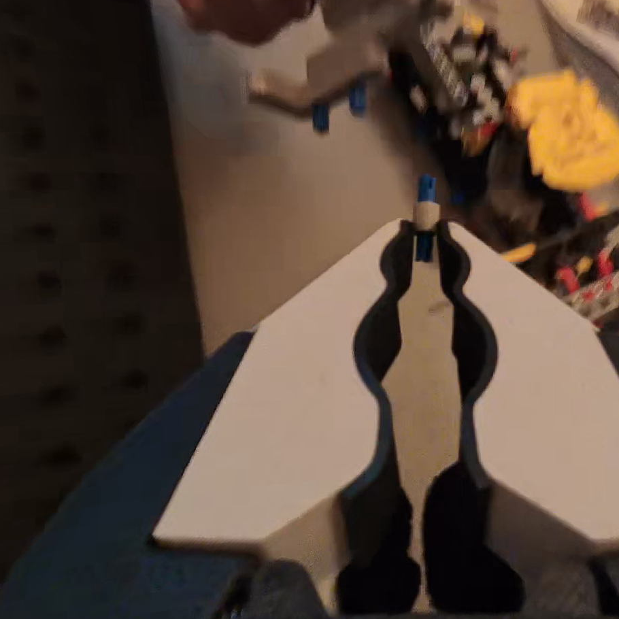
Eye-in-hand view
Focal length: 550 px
Operator: Do you think point column 377, row 529 or point column 554, row 239 is closer to the camera?
Robot: point column 377, row 529
Operator: Do you think point column 519, row 452 or point column 140, row 89 is closer to the camera?
Robot: point column 519, row 452
Operator: the depth at point column 609, row 383?
Robot: roughly 0.077 metres
Operator: Tell me the distance from the camera to point column 558, row 473.
Robot: roughly 0.066 metres
